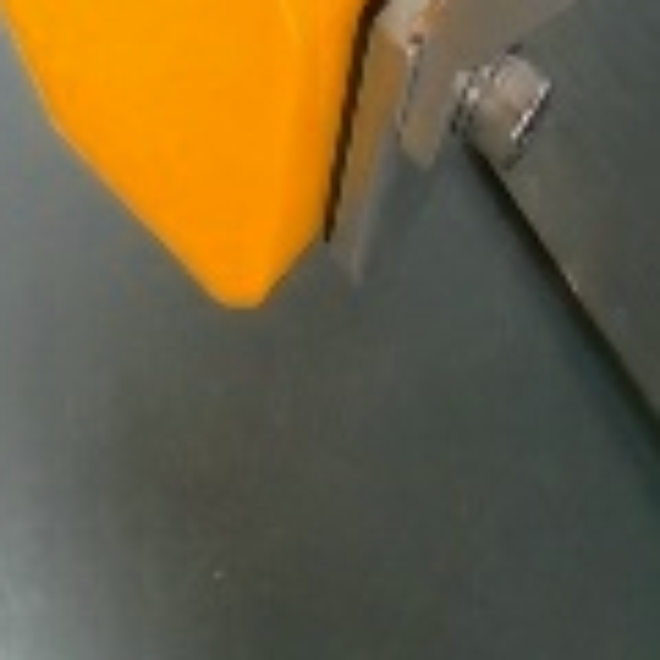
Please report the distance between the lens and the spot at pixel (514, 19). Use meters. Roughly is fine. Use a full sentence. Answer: From the lens, the spot at pixel (514, 19) is about 0.11 m away.
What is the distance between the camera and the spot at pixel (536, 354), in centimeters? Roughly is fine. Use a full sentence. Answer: Measured from the camera, the spot at pixel (536, 354) is 26 cm away.
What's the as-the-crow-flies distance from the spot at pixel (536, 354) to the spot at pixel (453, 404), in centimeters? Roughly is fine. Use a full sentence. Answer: The real-world distance between the spot at pixel (536, 354) and the spot at pixel (453, 404) is approximately 3 cm.
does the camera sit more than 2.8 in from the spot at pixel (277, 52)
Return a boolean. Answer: True
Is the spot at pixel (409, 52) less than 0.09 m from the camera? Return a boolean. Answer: False
